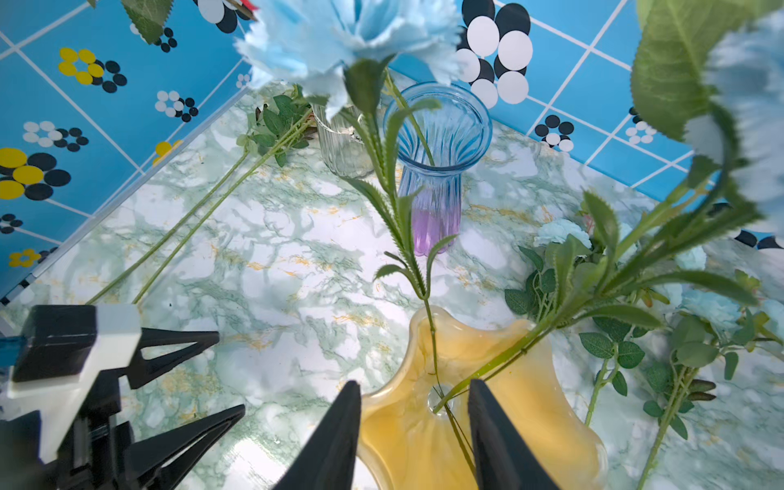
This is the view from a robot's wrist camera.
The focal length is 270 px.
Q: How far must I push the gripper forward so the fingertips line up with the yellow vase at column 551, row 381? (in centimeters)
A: 6.0 centimeters
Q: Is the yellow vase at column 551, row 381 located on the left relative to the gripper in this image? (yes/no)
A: No
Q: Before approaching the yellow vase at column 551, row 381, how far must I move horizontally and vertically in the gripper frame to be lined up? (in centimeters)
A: Right: 9.3 centimeters, down: 7.0 centimeters
